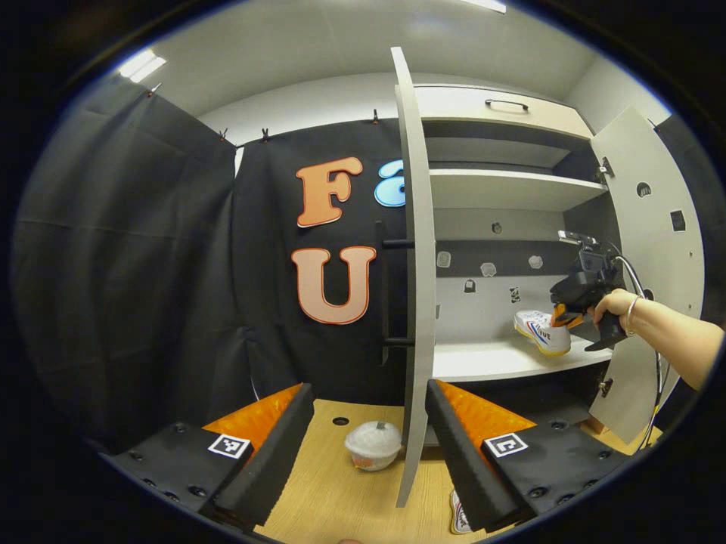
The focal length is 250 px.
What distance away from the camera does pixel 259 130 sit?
1.02 m

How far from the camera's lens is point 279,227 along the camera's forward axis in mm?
865

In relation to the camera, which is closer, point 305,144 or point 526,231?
point 526,231

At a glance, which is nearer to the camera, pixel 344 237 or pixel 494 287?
pixel 494 287

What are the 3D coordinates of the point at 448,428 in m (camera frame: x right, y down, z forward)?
(0.040, 0.083, 0.085)

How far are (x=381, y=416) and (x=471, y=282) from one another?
646 millimetres

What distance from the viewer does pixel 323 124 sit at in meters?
0.93

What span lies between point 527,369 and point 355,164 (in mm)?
888

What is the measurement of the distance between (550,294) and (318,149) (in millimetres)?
1035

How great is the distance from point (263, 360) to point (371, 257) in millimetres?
632

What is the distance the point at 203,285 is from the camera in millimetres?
728

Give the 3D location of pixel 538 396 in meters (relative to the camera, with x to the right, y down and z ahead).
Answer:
(0.507, 0.413, 0.475)

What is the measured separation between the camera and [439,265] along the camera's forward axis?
678 millimetres

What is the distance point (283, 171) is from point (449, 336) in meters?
0.91

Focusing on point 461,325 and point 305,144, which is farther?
point 305,144

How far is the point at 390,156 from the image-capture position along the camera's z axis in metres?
0.80

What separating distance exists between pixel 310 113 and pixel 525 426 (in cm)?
138.9

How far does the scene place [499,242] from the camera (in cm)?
63.2

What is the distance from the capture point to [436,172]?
42.2 cm

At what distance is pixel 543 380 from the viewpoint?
1.798ft

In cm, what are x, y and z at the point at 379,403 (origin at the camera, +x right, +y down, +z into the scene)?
(6.3, 60.9, 85.4)
